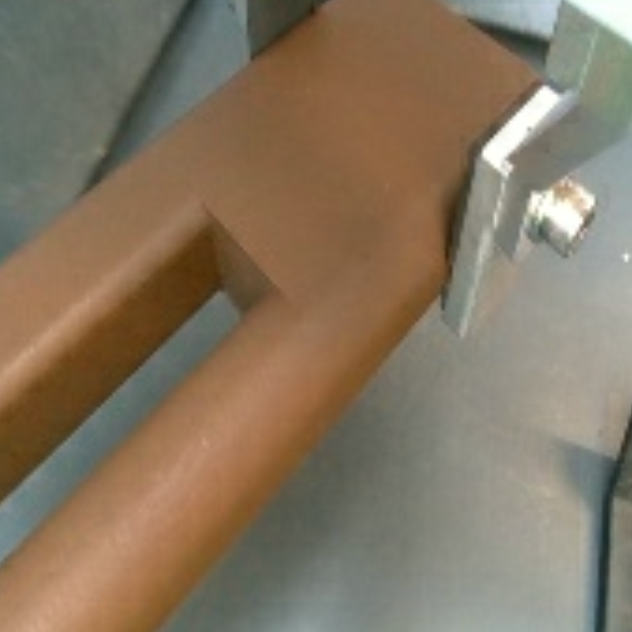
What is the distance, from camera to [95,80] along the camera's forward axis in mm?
237

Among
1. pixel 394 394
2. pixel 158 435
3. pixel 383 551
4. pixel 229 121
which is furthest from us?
pixel 394 394

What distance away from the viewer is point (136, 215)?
134mm

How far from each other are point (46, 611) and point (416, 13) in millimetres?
142

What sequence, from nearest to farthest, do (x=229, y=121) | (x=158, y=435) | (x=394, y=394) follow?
1. (x=158, y=435)
2. (x=229, y=121)
3. (x=394, y=394)

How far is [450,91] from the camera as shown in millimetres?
150

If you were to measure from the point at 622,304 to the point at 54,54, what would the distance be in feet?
0.743

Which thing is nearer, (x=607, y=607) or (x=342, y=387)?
(x=342, y=387)

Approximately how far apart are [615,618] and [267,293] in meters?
0.123

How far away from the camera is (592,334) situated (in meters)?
0.208

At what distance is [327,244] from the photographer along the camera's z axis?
12.9 centimetres

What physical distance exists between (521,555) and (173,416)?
11.9cm

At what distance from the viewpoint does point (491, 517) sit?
18.3 centimetres

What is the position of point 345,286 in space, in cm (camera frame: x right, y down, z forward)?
(0.6, -0.5, 12.5)

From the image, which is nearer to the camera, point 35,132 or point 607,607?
point 607,607

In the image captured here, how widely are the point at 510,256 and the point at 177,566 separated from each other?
0.270 ft

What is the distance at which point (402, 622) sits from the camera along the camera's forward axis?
172mm

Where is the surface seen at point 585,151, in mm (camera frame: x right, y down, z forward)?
(51, -23, 109)

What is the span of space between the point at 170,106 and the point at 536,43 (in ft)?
0.541

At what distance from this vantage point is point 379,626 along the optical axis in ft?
0.565

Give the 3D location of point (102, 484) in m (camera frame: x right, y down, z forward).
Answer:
(-0.039, 0.023, 0.108)

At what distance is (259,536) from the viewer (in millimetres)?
183
